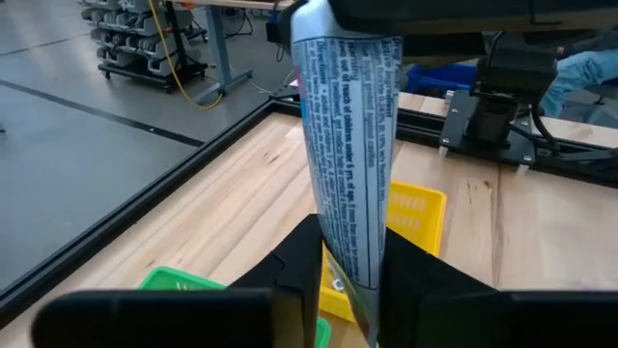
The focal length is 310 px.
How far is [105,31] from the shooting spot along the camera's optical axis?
8.929ft

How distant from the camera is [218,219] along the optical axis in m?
0.376

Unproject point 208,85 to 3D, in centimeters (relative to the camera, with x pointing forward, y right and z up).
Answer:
(282.4, -93.8, 82.7)

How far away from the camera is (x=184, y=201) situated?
403 mm

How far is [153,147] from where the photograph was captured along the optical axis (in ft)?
6.806

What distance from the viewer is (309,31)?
62mm

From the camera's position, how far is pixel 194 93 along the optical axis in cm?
271.0

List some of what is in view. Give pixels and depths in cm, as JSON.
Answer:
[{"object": "yellow bin", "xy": [410, 217], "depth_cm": 34.6}]

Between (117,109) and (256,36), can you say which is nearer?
(117,109)

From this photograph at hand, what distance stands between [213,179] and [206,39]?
3522 millimetres

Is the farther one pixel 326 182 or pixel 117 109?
pixel 117 109

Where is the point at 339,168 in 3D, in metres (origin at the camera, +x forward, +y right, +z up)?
(0.070, 0.006, 0.002)

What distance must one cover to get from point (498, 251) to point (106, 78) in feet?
11.893

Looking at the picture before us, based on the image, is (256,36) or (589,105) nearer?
(589,105)

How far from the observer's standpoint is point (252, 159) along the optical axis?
0.473 meters

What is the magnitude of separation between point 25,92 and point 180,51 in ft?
4.823

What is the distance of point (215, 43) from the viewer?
252.2 centimetres

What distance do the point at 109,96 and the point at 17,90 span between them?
0.885 m
